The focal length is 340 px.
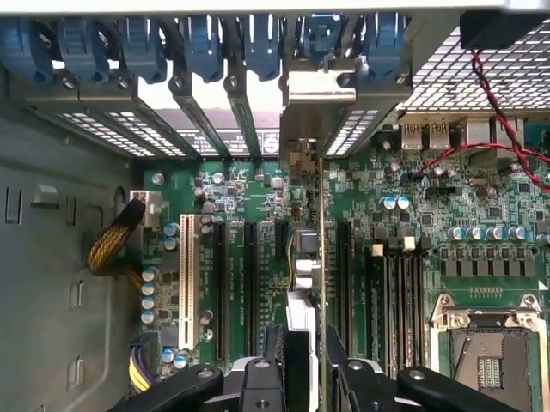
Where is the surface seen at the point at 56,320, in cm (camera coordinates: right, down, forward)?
(-10.1, 5.1, 15.4)

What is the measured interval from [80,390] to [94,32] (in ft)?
0.553

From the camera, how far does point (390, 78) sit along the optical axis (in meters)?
0.122

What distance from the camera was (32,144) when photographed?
0.455ft

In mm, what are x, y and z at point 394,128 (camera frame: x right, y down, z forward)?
(74, -50, 206)

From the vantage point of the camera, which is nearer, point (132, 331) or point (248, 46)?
point (248, 46)

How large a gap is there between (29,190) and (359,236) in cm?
18.4

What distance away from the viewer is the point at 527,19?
0.089 m

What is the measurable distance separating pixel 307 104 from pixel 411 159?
134 millimetres

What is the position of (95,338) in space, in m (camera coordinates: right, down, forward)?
(-0.099, 0.072, 0.186)

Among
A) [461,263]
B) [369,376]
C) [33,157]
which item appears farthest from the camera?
[461,263]

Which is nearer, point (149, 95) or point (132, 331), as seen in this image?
point (149, 95)

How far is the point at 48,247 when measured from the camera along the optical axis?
0.490 feet

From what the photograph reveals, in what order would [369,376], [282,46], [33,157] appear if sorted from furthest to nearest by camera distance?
[33,157] > [282,46] > [369,376]

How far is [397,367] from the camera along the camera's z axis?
0.720 feet

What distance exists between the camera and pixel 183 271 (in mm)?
217

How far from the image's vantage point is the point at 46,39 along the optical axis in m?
0.117

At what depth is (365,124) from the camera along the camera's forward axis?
0.157 meters

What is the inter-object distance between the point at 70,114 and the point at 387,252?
185 millimetres

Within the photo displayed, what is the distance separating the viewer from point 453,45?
0.127 metres

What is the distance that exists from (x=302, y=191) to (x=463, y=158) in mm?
113

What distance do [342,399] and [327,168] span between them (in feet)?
0.527

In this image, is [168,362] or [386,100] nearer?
[386,100]
